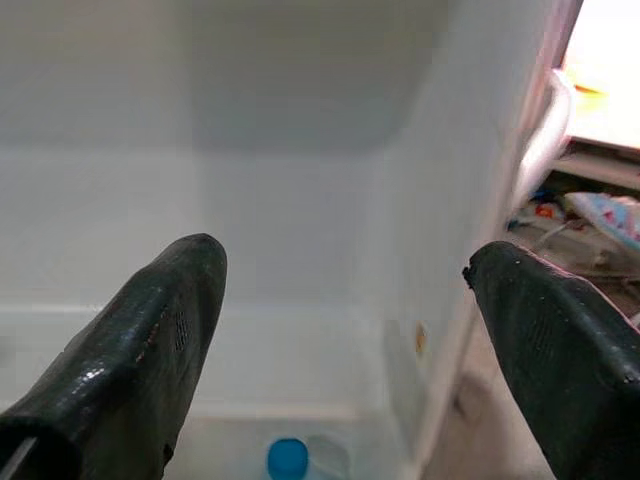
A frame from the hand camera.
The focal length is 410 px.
* **depth difference (the spot at pixel (x=619, y=233) farther than the spot at pixel (x=155, y=387)):** 849 mm.
* **closer to camera (the spot at pixel (x=218, y=270) vs the spot at pixel (x=554, y=330)):** The spot at pixel (x=554, y=330).
* **range to the spot at pixel (x=176, y=397):** 70 mm.
* **the spot at pixel (x=176, y=324) camera distance:** 69 mm.
